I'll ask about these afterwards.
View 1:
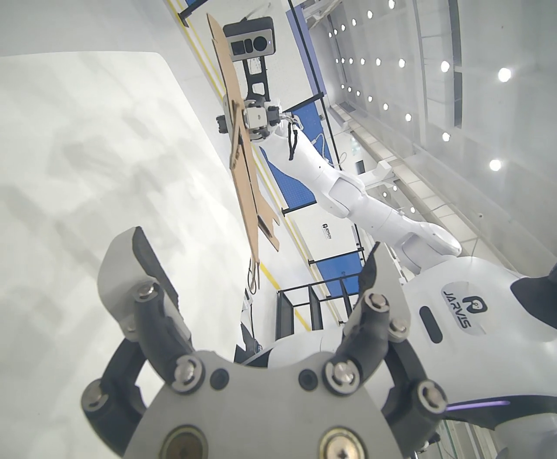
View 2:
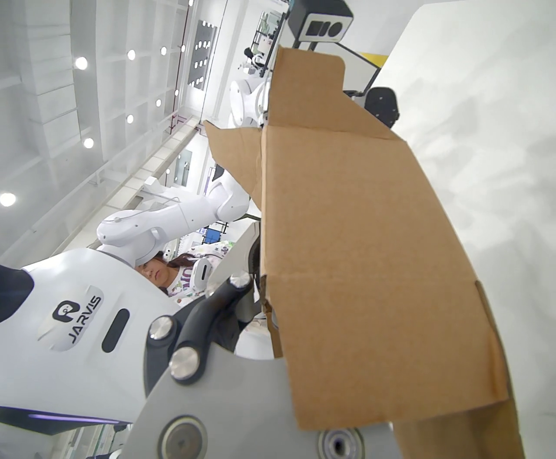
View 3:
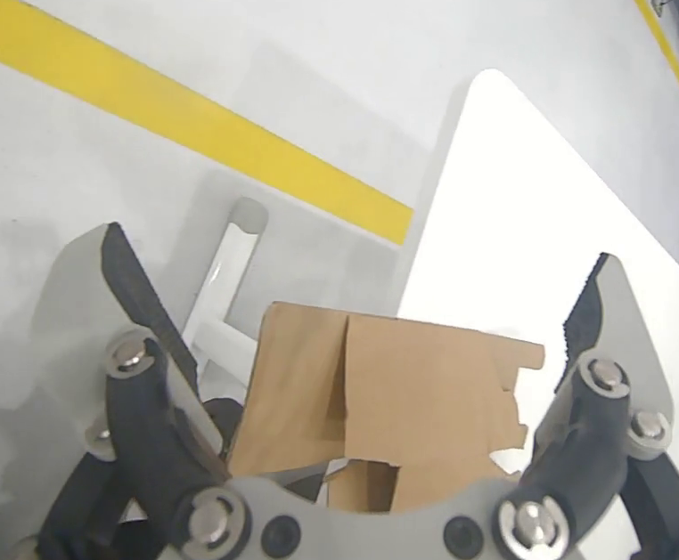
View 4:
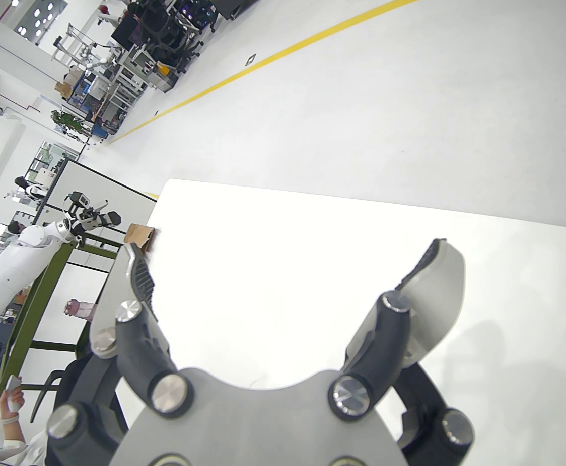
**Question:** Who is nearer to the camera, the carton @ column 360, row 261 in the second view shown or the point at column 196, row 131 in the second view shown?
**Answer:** The carton @ column 360, row 261 in the second view shown

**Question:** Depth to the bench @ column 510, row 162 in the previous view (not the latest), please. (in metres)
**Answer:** 0.28 metres

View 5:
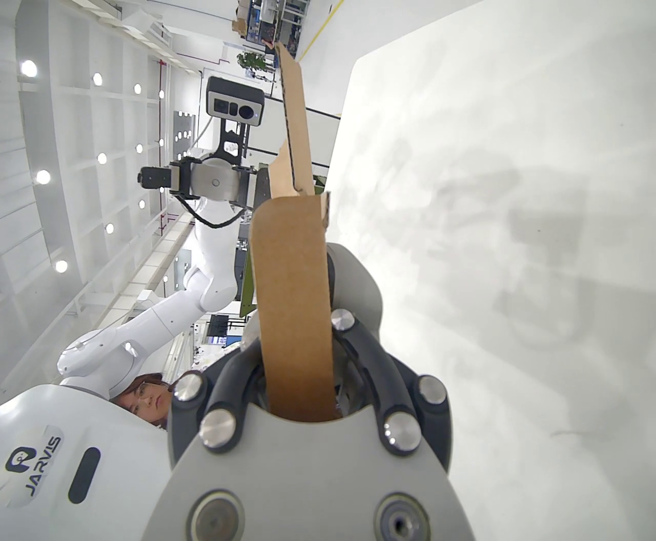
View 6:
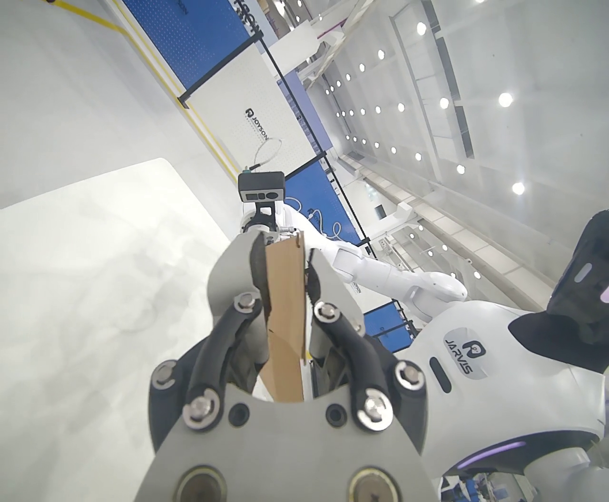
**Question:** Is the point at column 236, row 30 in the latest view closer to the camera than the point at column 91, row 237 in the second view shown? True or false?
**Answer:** True

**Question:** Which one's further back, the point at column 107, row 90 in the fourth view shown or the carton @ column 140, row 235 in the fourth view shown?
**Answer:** The point at column 107, row 90 in the fourth view shown

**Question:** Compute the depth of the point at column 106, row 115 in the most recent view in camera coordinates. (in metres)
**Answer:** 1.39 metres

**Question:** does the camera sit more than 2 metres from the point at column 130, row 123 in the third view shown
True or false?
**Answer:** False

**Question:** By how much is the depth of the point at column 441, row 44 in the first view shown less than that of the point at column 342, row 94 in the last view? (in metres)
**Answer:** 3.39 metres

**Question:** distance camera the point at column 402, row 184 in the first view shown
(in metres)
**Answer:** 5.45 metres

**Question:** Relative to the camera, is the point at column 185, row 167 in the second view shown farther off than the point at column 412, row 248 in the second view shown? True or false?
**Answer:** True

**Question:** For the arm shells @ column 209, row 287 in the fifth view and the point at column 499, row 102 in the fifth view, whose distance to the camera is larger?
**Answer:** The arm shells @ column 209, row 287 in the fifth view

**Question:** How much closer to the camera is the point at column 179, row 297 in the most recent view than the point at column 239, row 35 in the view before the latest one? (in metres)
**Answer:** 4.12 metres

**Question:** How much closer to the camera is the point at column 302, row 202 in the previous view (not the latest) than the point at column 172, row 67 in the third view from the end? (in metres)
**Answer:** 3.33 metres

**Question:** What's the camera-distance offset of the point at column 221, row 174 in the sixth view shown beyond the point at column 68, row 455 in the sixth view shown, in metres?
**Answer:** 2.48 metres

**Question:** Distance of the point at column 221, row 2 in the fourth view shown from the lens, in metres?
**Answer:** 2.46 metres

